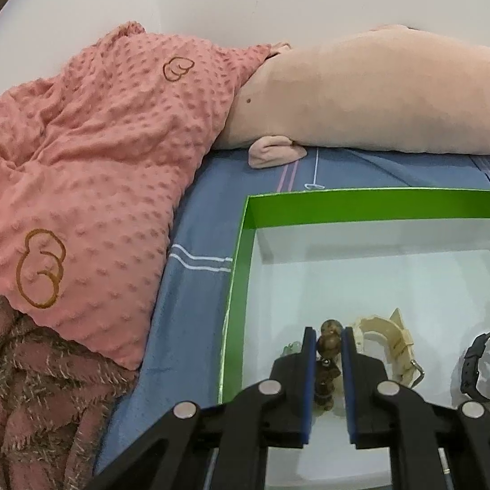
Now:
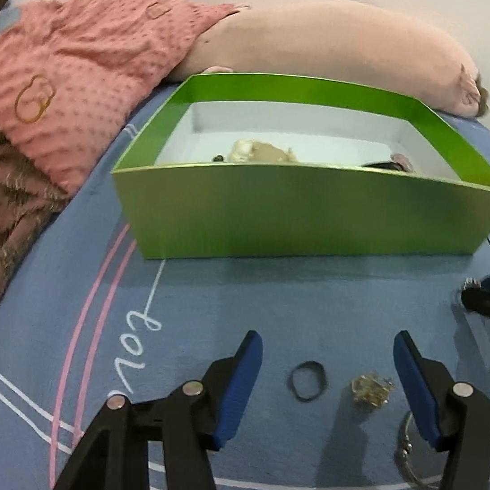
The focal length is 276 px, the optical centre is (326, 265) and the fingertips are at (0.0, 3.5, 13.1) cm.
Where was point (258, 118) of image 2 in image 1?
[335, 238]
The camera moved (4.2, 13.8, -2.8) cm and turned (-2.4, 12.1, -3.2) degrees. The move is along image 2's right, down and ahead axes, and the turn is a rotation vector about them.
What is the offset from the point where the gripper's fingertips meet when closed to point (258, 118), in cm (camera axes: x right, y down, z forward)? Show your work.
Match in image 1: (335, 238)
Lens distortion: too large to triangulate
Depth ≈ 28.1 cm
Right of the camera ≈ -7.9 cm
Down from the camera ≈ -17.2 cm
Offset = (right, down, depth) - fingertips = (-7.9, -17.2, 28.1) - (0.0, 3.5, 13.1) = (-7.9, -20.7, 15.0) cm
Between the fingers? no
